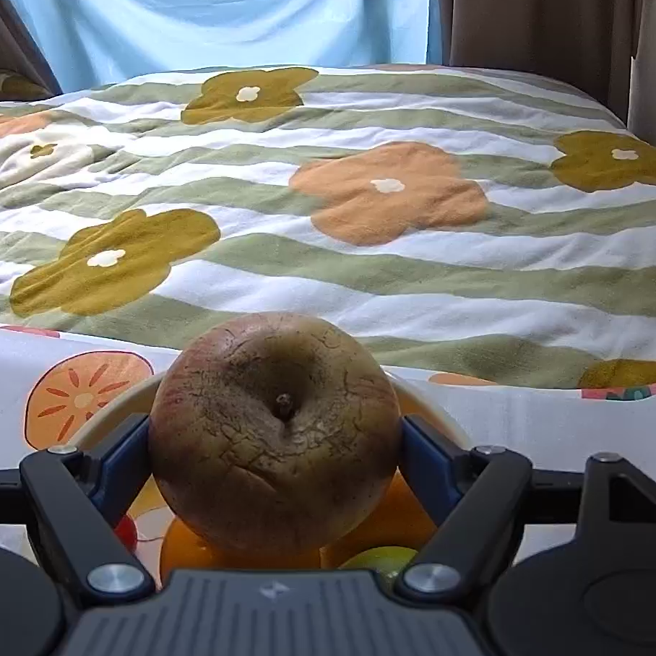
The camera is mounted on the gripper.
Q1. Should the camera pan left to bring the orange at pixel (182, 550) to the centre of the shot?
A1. yes

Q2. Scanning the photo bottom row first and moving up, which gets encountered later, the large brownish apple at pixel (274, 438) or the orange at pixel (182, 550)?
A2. the large brownish apple

